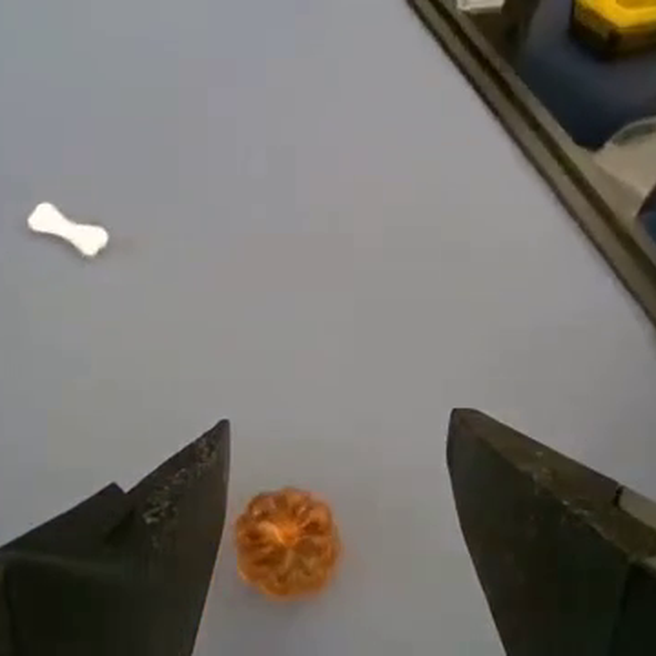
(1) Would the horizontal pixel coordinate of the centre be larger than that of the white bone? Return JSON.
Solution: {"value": "yes"}
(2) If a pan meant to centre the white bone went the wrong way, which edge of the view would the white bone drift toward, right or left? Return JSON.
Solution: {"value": "left"}
